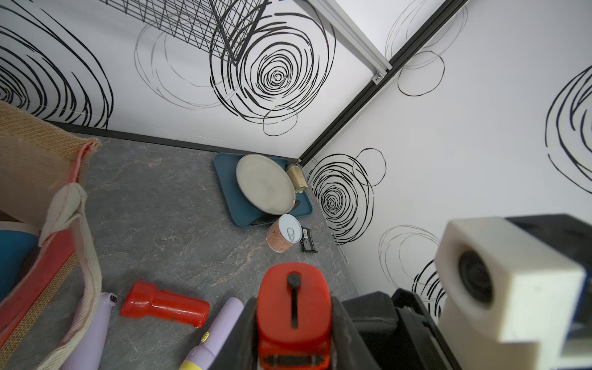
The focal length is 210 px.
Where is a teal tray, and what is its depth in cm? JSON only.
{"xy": [243, 211], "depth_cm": 53.5}
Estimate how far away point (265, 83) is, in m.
0.531
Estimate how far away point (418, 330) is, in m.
0.118
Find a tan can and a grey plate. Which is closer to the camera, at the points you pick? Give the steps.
Tan can: pixel (284, 232), depth ≈ 51.0 cm
Grey plate: pixel (264, 181), depth ≈ 62.7 cm
Compare the depths: 51.0 < 62.7
Answer: tan can
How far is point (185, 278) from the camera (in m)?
0.381
